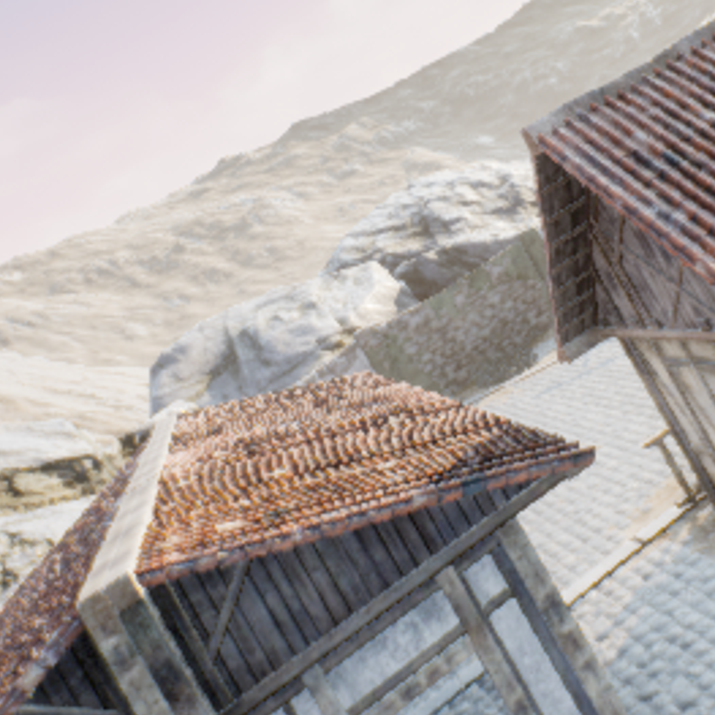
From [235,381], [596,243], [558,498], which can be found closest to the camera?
[596,243]

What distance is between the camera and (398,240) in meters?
36.9

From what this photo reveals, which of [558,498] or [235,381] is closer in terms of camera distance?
[558,498]

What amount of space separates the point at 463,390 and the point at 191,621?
2059cm

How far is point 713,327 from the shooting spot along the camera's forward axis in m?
9.33

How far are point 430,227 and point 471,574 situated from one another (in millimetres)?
29213

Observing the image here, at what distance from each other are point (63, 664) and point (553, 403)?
15.3m

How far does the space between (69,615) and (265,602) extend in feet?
5.09

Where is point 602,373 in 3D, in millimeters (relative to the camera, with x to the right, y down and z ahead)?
(6080, 271, 21357)

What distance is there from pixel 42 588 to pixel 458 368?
17.3m

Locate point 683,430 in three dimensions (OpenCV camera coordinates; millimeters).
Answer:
(4643, 954, 12318)

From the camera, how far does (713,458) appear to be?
1189 cm

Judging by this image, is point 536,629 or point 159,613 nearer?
point 159,613

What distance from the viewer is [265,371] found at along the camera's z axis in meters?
29.5

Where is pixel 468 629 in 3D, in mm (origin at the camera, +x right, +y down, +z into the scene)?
(1068, 2324, 8464)

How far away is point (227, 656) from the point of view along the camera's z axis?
26.7ft

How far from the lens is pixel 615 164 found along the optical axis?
856 centimetres

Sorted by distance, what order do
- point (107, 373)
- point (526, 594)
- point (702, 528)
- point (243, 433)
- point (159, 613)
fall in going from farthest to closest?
1. point (107, 373)
2. point (243, 433)
3. point (702, 528)
4. point (526, 594)
5. point (159, 613)

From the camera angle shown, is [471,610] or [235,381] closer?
[471,610]

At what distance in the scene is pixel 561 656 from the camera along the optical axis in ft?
28.4

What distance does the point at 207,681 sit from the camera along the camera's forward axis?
8123 mm

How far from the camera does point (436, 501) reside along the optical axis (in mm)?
8282

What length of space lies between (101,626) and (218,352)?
25.1 metres
